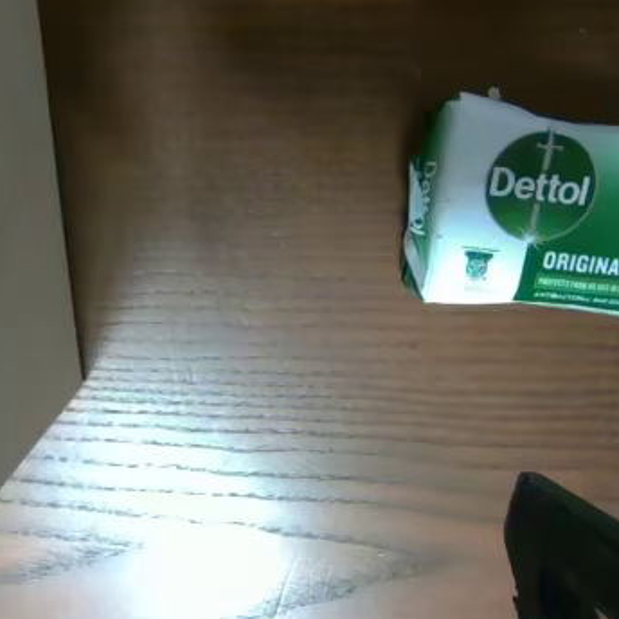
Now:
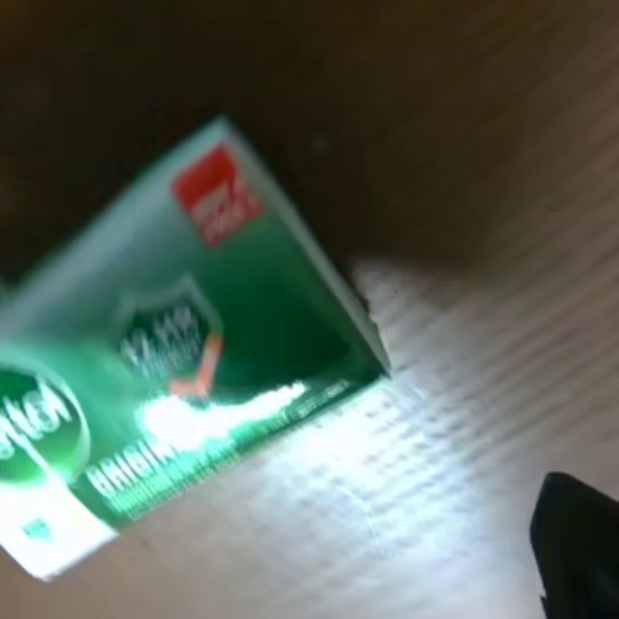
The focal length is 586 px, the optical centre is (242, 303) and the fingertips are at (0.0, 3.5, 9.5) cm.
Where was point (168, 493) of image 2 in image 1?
[569, 298]
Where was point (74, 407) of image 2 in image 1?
[589, 204]
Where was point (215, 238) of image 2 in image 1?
out of view
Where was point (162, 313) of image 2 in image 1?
out of view
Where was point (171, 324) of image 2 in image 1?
out of view
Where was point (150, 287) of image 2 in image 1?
out of view
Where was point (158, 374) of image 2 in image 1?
out of view
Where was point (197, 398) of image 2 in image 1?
out of view
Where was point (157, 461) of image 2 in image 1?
[591, 272]
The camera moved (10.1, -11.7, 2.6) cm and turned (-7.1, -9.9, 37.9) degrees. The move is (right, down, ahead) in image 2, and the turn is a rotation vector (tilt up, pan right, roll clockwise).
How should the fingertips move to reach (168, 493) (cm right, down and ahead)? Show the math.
Same point in image 1: (569, 298)
Lens distortion: small
With the camera's turn undone = (569, 298) rotated by (7.1, 9.9, -37.9) degrees = (612, -42)
Shift in y = -42 - 493 = -535 px
Pixels from centre = -42 - 303 = -345 px
Depth = (focal length * move down - pixels from centre * move ahead) / shift = (586 * (-11.7) - (-345) * 2.6) / (-535) = (-6856.2 - (-897)) / (-535) = -5959.2 / (-535) = 11.1 cm
Right of the camera = (x - centre x) * depth / focal length = (168 - 242) * 11.1 / 586 = -1.4 cm
Down from the camera = (y - centre y) * depth / focal length = (493 - 303) * 11.1 / 586 = 3.6 cm
Offset = (right, down, depth) - fingertips = (-1.4, 3.6, 11.1) - (0.0, 3.5, 9.5) = (-1.4, 0.1, 1.6) cm
Between the fingers? maybe
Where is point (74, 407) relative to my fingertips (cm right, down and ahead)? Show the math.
Same point in image 1: (589, 204)
Lens distortion: small
With the camera's turn undone = (589, 204) rotated by (7.1, 9.9, -37.9) degrees = (569, -149)
Shift in y = -149 - 407 = -556 px
Pixels from centre = -149 - 303 = -452 px
Depth = (focal length * move down - pixels from centre * move ahead) / shift = (586 * (-11.7) - (-452) * 2.6) / (-556) = (-6856.2 - (-1175.2)) / (-556) = -5681 / (-556) = 10.2 cm
Right of the camera = (x - centre x) * depth / focal length = (74 - 242) * 10.2 / 586 = -2.9 cm
Down from the camera = (y - centre y) * depth / focal length = (407 - 303) * 10.2 / 586 = 1.8 cm
Offset = (right, down, depth) - fingertips = (-2.9, 1.8, 10.2) - (0.0, 3.5, 9.5) = (-2.9, -1.7, 0.7) cm
Between the fingers? maybe
